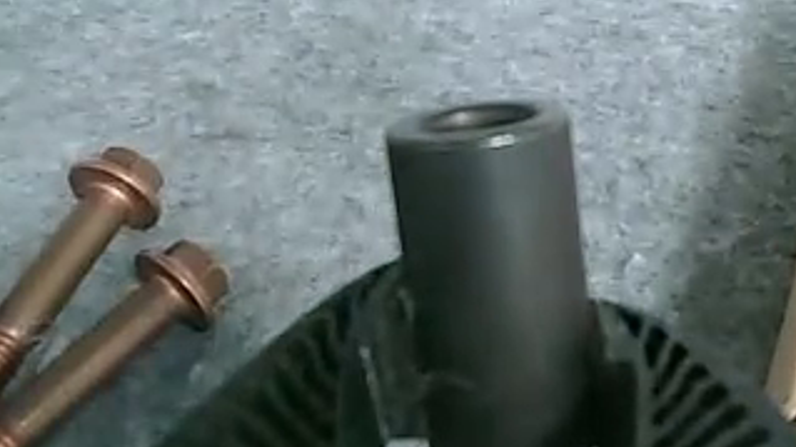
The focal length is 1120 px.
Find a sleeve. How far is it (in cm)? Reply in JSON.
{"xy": [482, 248], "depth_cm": 10.3}
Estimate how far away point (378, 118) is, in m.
0.28
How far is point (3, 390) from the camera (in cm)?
21.1
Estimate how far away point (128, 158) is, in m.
0.24
